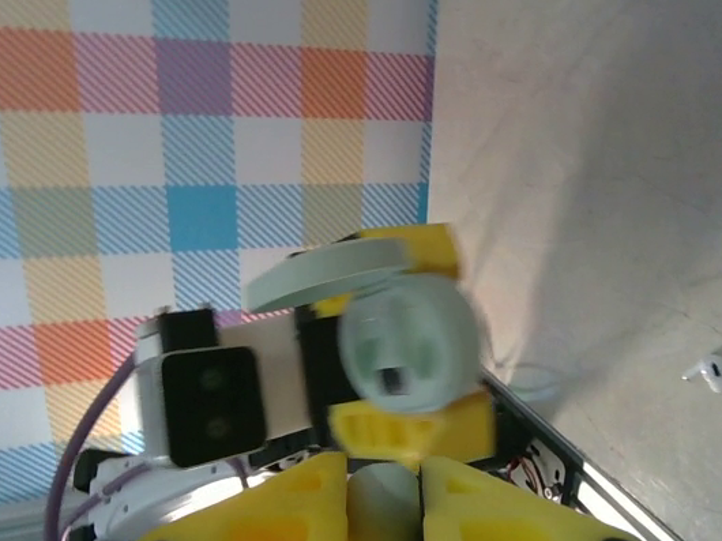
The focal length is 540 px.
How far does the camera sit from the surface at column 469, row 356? The camera sees the surface at column 469, row 356 at a depth of 139 mm.
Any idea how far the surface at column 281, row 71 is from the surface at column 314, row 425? The segment joining the surface at column 281, row 71 and the surface at column 314, row 425 has a length of 574 mm.
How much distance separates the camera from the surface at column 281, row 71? The distance from the camera to the surface at column 281, row 71 is 692 mm.
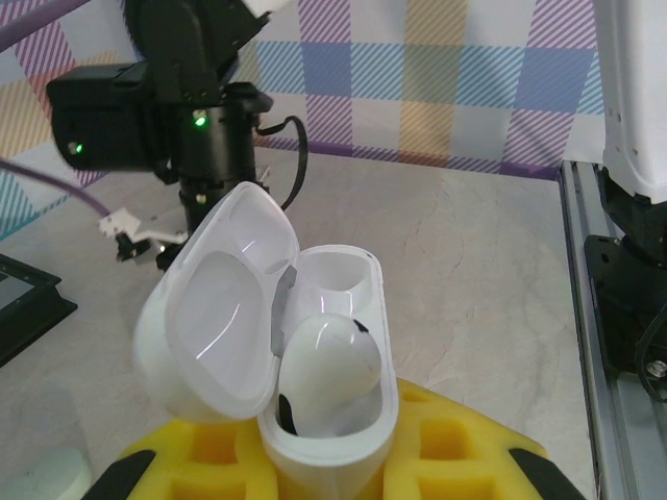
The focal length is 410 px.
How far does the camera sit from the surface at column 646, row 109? The camera sees the surface at column 646, row 109 at a depth of 262 mm.
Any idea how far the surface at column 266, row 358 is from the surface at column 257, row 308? The segment joining the surface at column 266, row 358 and the surface at column 257, row 308 has a length of 10 mm.
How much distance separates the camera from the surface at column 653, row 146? The distance from the camera to the surface at column 653, row 146 is 274 mm.
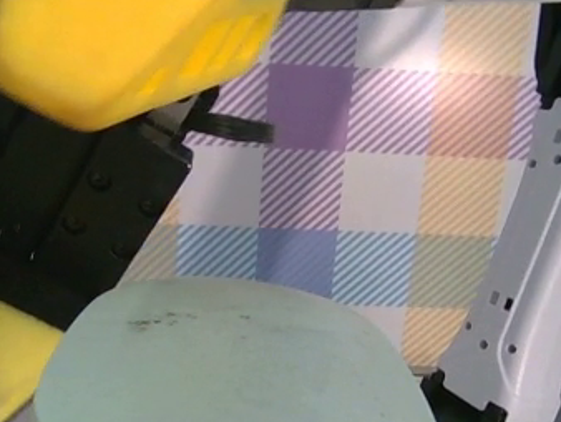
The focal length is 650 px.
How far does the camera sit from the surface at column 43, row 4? The camera sees the surface at column 43, row 4 at a depth of 75 mm.
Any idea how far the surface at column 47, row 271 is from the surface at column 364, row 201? The segment joining the surface at column 47, row 271 and the surface at column 364, row 201 has a length of 574 mm.
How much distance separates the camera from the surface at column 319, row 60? The distance from the camera to the surface at column 319, row 60 is 686 mm.
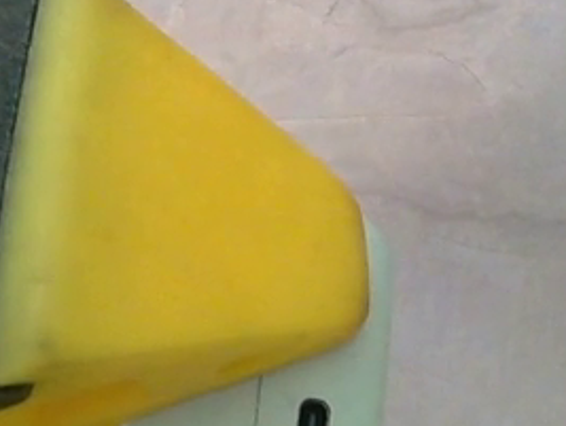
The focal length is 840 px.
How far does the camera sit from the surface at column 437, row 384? The camera sees the surface at column 437, row 384 at a depth of 311 mm.
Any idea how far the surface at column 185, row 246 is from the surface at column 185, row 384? The segment joining the surface at column 185, row 246 and the surface at column 185, row 384 has a length of 13 mm.
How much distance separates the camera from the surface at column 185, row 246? The distance from the camera to the surface at column 185, row 246 is 66 mm.
